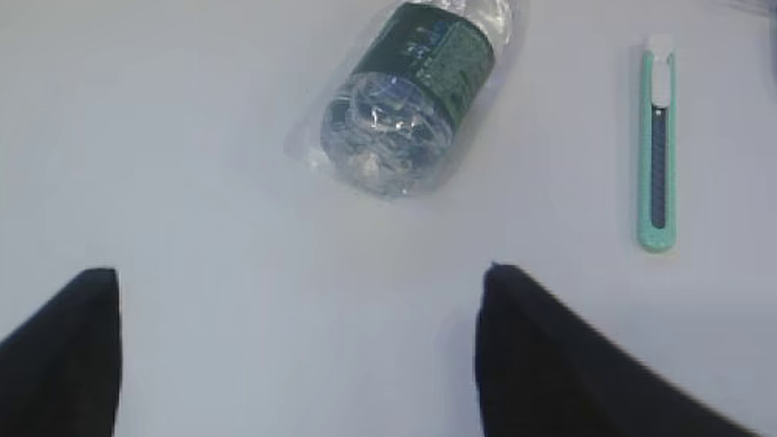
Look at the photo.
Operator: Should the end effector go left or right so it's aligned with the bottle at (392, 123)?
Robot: right
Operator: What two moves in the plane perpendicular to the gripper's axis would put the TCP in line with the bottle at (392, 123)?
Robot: right by 0.046 meters, then down by 0.053 meters
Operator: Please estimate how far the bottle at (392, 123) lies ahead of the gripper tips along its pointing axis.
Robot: 0.223 meters
